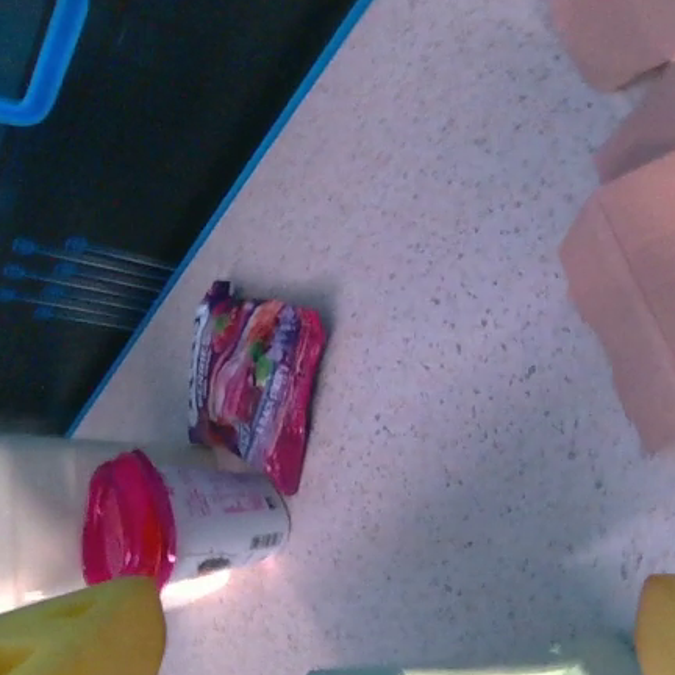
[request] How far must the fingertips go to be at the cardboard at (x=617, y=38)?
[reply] 267 mm
